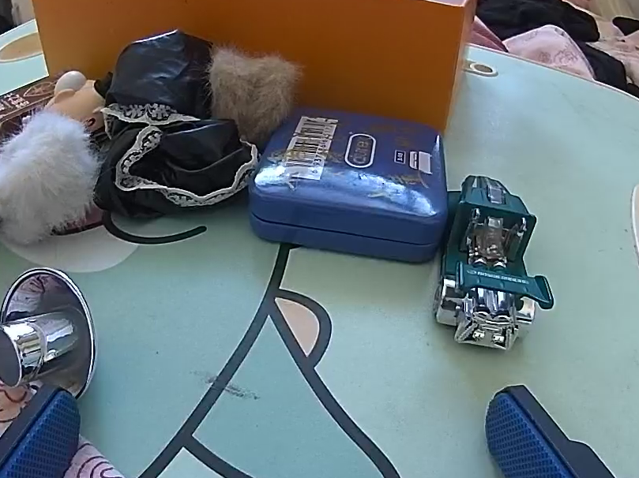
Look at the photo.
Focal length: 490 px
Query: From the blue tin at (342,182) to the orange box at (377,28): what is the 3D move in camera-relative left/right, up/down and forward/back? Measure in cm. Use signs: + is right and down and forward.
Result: (1.8, -6.5, 1.7)
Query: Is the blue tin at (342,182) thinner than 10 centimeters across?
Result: yes
